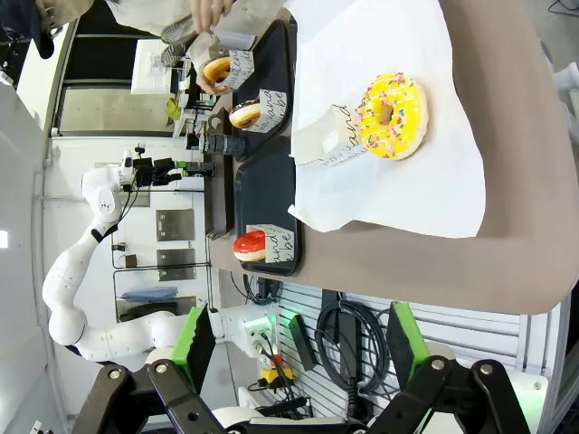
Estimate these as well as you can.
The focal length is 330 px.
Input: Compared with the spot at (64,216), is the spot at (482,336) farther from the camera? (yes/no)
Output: No.
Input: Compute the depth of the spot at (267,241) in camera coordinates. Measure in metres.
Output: 0.57
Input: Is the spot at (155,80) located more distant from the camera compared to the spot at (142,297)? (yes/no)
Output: No.
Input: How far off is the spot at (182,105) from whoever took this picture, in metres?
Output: 2.94
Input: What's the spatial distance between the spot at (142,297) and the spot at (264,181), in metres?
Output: 3.59
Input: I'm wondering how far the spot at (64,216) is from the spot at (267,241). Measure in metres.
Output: 3.78
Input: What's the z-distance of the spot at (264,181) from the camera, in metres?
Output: 0.69
